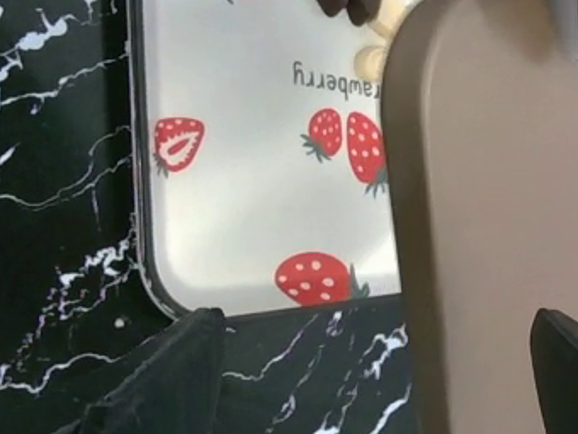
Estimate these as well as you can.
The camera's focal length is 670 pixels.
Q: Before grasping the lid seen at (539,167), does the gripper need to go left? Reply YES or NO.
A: NO.
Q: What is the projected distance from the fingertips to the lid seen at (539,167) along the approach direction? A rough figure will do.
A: 5 centimetres.
